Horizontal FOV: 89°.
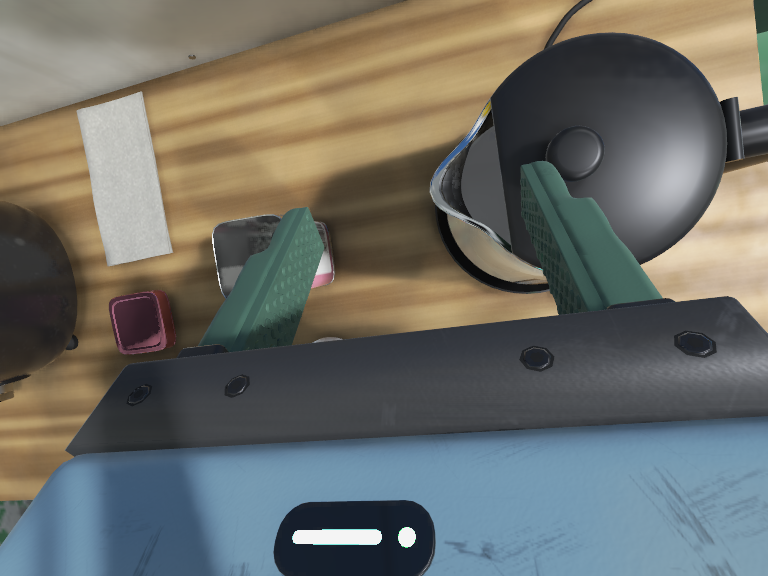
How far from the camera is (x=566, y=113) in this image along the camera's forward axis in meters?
0.187

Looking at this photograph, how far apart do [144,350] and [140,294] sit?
0.072 meters

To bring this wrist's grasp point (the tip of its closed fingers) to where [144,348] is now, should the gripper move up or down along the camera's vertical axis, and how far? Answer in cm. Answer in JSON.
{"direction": "down", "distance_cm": 10.7}

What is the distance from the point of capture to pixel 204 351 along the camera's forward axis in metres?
0.093

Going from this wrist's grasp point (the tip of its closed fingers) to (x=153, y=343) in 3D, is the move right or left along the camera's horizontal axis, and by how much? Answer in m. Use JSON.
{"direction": "left", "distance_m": 0.303}

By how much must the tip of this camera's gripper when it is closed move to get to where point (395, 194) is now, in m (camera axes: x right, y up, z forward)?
(0.002, 0.073, 0.281)

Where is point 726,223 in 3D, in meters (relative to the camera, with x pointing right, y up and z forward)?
(0.326, 0.061, 0.370)

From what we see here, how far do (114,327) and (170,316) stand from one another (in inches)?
2.91

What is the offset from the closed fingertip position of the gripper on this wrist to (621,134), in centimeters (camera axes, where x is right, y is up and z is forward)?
(10.1, 4.2, 3.4)

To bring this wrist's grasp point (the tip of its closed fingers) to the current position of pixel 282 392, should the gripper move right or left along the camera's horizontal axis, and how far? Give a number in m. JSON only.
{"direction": "left", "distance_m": 0.028}

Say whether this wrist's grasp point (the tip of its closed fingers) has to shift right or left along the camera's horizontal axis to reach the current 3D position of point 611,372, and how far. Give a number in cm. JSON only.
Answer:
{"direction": "right", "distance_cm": 2.0}

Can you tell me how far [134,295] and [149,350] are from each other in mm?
72

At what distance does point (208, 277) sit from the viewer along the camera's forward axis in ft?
1.596

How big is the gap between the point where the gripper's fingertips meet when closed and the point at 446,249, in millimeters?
282

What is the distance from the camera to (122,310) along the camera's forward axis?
0.496 m

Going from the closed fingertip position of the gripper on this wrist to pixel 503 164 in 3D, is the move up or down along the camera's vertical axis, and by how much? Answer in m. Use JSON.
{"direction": "up", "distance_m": 0.034}

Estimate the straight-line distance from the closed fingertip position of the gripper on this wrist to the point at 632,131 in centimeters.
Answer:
11.9

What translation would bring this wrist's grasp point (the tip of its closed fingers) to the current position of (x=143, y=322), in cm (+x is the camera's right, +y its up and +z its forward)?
(-31.5, -7.4, 34.2)

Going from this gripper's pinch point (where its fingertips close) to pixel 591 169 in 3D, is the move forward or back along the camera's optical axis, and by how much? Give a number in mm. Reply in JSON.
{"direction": "forward", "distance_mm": 22}

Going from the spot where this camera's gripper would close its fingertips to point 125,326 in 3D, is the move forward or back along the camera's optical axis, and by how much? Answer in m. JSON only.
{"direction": "forward", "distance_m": 0.348}
